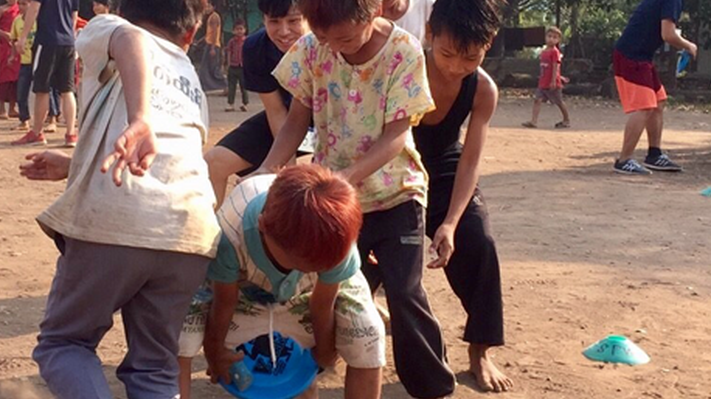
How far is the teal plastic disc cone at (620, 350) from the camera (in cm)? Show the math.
Edge pixels: (582, 351), (650, 358)
Physical span ≈ 27.8 cm
Span in pixels = √((650 - 582)² + (358 - 351)²) = 68 px
Focal length ≈ 1080 px
Distance = focal length · physical span / span in pixels = 1080 · 27.8 / 68 = 441.5 cm
